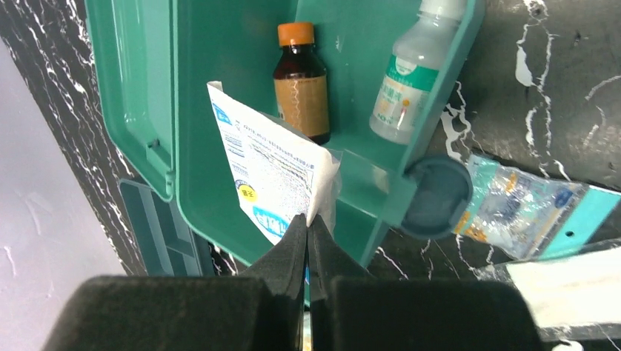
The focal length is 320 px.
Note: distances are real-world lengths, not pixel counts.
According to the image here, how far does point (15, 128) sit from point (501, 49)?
77.5cm

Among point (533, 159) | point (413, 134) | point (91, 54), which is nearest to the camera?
point (413, 134)

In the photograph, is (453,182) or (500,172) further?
(500,172)

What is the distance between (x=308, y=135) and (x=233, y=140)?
0.116m

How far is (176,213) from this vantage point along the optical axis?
1.634ft

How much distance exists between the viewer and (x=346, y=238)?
11.50 inches

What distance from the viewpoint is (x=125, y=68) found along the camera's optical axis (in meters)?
0.325

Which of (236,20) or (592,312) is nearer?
(236,20)

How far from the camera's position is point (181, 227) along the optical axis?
1.667 feet

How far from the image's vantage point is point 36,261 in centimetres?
60.4

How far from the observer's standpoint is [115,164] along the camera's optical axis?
54.2 centimetres

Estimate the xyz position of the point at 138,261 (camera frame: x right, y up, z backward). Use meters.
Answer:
(-0.350, -0.175, -0.647)

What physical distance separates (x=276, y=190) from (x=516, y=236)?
7.89 inches

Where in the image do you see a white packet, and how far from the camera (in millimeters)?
(275, 172), 152 millimeters

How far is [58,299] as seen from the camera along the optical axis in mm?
630

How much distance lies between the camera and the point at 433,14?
0.194m

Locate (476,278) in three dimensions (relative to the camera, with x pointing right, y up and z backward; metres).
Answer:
(0.152, -0.094, -0.289)

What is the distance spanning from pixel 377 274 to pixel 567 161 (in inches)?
7.90
